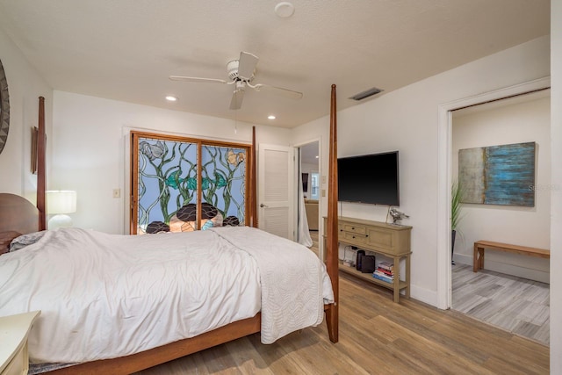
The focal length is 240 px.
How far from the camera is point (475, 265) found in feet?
11.7

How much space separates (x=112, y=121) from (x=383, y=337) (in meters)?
4.11

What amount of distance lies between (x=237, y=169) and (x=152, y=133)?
4.81ft

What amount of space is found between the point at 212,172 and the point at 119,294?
2.94 metres

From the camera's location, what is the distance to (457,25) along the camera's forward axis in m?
1.78

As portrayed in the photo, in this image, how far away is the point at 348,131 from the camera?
12.0 ft

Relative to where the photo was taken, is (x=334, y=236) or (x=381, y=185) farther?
(x=381, y=185)

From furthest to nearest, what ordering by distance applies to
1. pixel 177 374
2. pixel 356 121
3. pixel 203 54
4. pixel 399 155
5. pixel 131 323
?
pixel 356 121, pixel 399 155, pixel 203 54, pixel 177 374, pixel 131 323

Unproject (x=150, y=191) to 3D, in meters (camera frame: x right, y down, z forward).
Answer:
(-1.96, 0.07, 3.60)

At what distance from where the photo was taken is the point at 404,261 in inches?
114

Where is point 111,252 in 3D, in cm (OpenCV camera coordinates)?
(-132, 51, 187)

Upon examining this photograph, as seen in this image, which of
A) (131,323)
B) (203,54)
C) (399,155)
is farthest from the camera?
(399,155)

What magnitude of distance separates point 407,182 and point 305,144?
2151mm

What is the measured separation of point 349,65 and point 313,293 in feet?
6.98

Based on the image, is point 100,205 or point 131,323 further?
point 100,205

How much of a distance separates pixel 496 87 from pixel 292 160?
315cm

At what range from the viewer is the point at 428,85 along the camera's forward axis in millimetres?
2656

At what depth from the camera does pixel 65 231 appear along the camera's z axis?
6.65ft

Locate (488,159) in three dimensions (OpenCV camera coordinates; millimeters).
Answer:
(3152, -426, 3637)

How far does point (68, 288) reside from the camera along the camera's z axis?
1274mm

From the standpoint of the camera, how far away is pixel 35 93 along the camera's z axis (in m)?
2.46

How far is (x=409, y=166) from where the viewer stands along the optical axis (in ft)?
9.39
